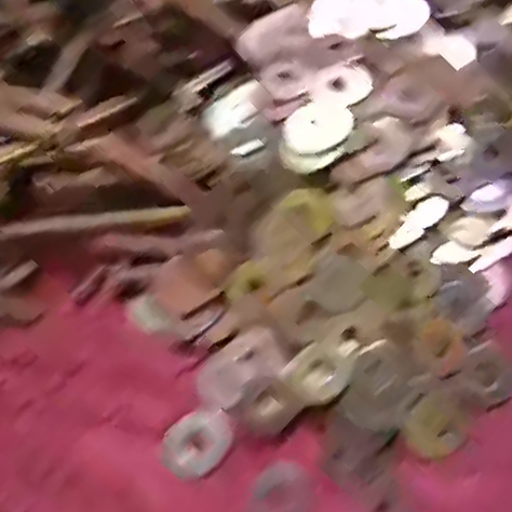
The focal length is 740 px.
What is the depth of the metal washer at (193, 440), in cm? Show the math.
Opposite edges: (161, 442), (233, 442)
Real span ≈ 2.9 cm
Apparent span = 233 - 161 = 72 px
Depth = focal length × real span / apparent span = 740 × 2.9 / 72 = 29.8 cm
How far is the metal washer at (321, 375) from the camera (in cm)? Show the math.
Opposite edges: (298, 395), (342, 354)
Real span ≈ 2.5 cm
Apparent span = √((342 - 298)² + (395 - 354)²) = 60 px
Depth = focal length × real span / apparent span = 740 × 2.5 / 60 = 30.8 cm
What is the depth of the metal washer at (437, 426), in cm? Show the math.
Opposite edges: (418, 400), (447, 456)
Real span ≈ 2.6 cm
Apparent span = √((447 - 418)² + (456 - 400)²) = 63 px
Depth = focal length × real span / apparent span = 740 × 2.6 / 63 = 30.5 cm
